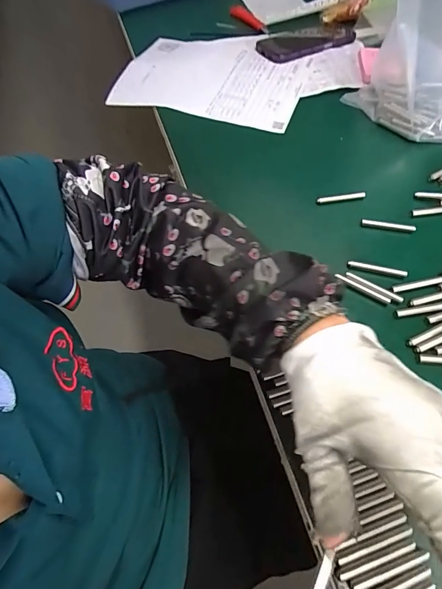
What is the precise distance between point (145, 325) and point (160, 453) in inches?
32.16

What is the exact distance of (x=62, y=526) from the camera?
0.225 meters

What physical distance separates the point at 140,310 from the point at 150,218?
0.978 metres

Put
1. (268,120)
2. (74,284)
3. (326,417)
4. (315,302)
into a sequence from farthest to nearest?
(268,120), (74,284), (315,302), (326,417)

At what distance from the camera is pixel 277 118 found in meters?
0.537

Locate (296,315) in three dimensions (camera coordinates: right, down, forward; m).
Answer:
(0.045, 0.012, 0.218)

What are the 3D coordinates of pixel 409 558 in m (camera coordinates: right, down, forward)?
(0.128, 0.179, 0.246)

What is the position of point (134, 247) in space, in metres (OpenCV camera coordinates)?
(-0.064, -0.035, 0.269)

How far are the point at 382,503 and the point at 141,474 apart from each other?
232 millimetres

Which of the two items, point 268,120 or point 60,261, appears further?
point 268,120

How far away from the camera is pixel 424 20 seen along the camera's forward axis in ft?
1.687

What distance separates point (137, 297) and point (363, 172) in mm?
837

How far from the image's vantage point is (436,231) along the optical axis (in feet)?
1.369

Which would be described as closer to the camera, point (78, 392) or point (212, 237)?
point (212, 237)

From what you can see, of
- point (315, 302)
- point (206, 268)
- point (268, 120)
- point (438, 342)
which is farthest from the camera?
point (268, 120)

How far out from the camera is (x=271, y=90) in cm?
57.1

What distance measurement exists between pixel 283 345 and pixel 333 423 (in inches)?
2.11

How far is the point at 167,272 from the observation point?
0.266m

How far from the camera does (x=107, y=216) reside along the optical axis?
0.825 feet

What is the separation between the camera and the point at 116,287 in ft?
3.885

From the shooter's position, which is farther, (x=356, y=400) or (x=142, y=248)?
(x=142, y=248)

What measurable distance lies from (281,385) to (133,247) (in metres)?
0.166

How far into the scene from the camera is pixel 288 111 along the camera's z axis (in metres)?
0.543
